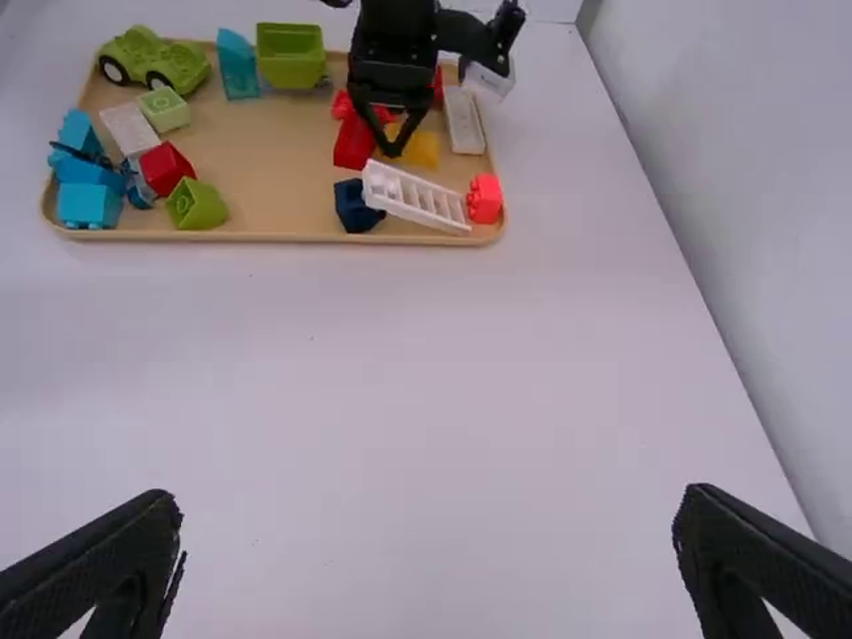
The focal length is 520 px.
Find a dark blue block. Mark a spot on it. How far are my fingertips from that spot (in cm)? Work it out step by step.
Where the fingertips would meet: pixel (431, 517), depth ≈ 9.5 cm
Dark blue block: pixel (360, 218), depth ≈ 42.8 cm
Ahead = object depth − fingertip depth = 42.8 − 9.5 = 33.3 cm
Right of the fingertips ≈ -5.6 cm
Down from the fingertips ≈ -12.2 cm
Total distance = √(ahead² + right² + down²) = √(33.3² + (-5.6)² + (-12.2)²) = 35.9 cm
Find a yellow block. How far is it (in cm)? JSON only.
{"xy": [421, 149], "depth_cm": 49.2}
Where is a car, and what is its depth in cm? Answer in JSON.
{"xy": [137, 56], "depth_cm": 49.4}
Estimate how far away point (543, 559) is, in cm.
33.1
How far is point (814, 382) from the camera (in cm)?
39.4
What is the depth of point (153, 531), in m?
0.09
